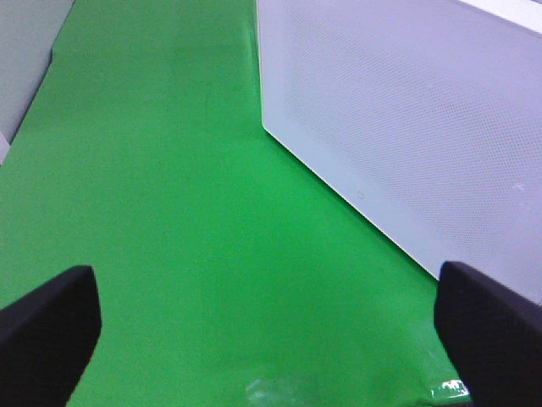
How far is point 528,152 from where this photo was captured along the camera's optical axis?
267 millimetres

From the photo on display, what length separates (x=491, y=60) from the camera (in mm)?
261

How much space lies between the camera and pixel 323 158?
1.558ft

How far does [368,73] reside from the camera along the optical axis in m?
0.354

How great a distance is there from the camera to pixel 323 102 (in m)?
0.424

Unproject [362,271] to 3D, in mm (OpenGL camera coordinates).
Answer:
(93, -86, -417)

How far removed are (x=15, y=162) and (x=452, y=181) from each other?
529 mm

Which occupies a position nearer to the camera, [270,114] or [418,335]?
[418,335]

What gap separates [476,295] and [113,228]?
0.433 meters

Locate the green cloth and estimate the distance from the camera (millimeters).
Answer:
(170, 170), 529 millimeters

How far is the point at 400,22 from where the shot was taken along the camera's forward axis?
0.305 m

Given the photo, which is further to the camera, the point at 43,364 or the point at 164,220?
the point at 164,220

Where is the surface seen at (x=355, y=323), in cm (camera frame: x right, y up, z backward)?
(7.8, -12.6, -38.2)

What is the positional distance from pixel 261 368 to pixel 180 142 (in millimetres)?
316

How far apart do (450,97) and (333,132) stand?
0.150 metres

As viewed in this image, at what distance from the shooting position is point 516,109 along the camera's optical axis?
0.262 m

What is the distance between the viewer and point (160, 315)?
0.397 meters
